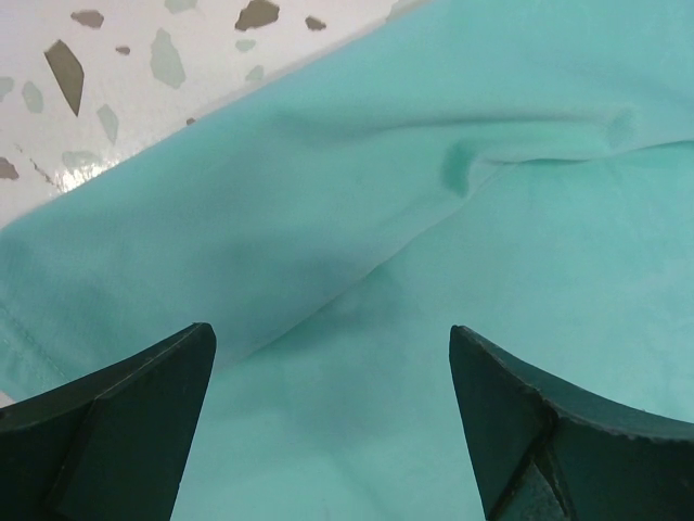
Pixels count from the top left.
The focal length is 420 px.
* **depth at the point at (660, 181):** 22.2cm
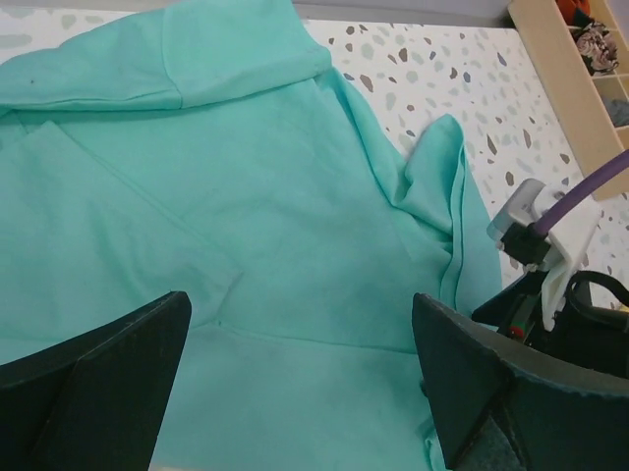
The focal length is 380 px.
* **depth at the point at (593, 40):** 49.5cm
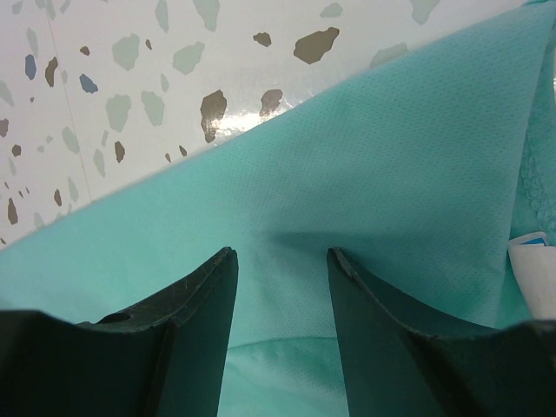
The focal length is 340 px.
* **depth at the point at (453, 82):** 11.0cm
